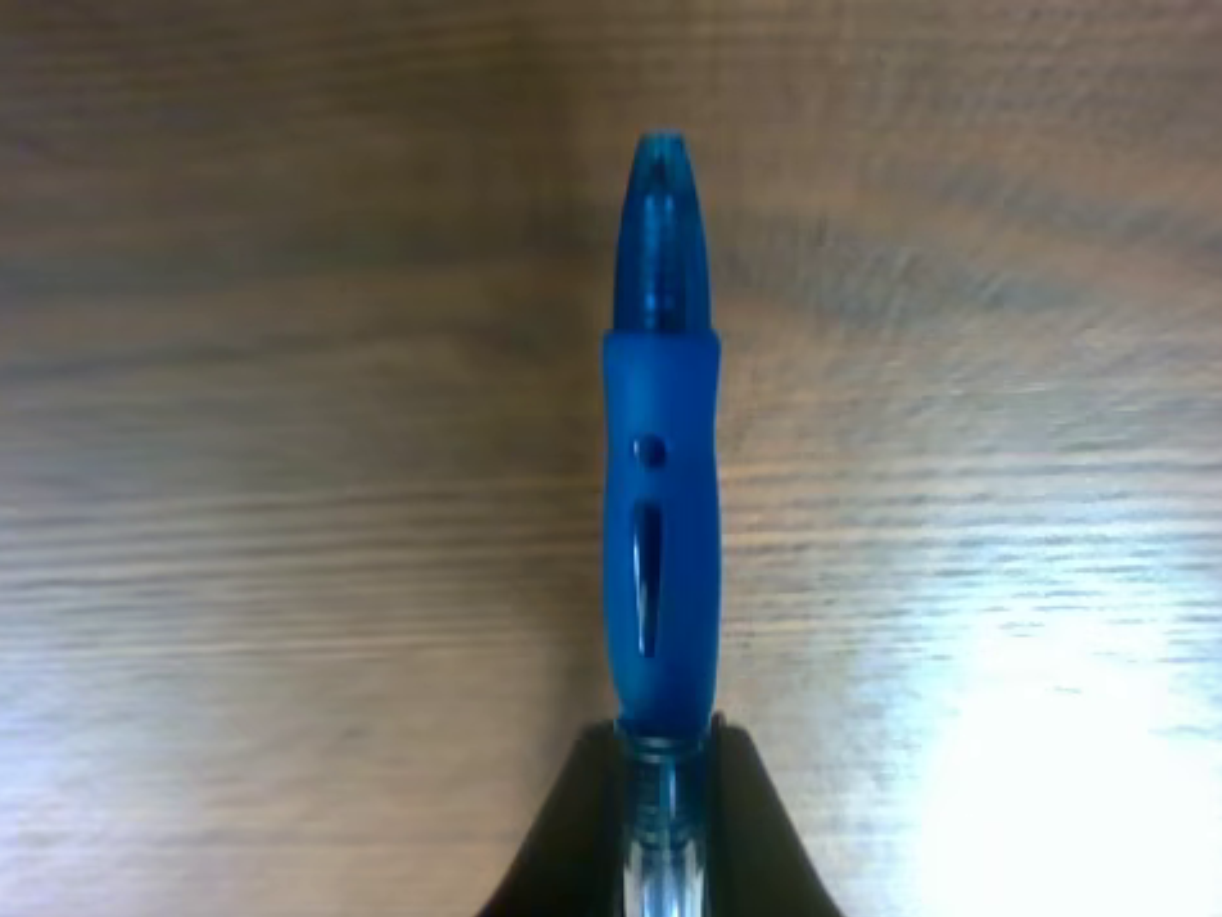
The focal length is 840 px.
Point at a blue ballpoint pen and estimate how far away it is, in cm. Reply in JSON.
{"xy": [661, 348], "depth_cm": 8.2}
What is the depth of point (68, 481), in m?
0.111
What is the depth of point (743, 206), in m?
0.098
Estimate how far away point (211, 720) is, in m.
0.121
